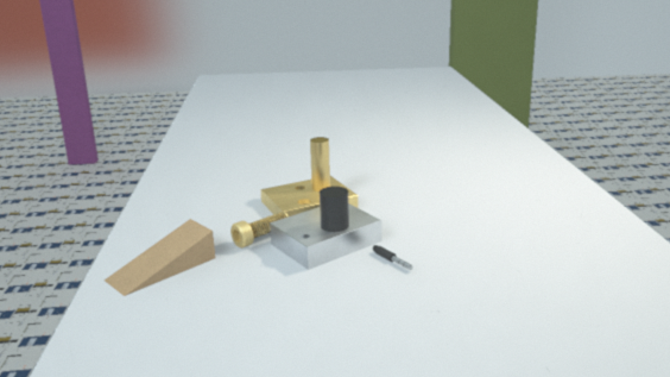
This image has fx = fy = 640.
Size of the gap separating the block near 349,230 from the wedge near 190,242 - 68 millimeters
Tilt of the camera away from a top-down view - 68°
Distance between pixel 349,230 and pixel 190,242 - 179 millimeters
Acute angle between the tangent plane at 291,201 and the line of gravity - 89°
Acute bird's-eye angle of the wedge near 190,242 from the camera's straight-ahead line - 47°
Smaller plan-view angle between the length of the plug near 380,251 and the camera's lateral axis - 53°
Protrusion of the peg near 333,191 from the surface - 43 millimeters
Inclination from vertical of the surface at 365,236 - 0°
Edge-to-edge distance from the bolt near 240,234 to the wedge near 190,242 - 32 millimeters
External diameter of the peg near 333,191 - 34 millimeters
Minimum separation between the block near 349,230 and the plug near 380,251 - 14 millimeters
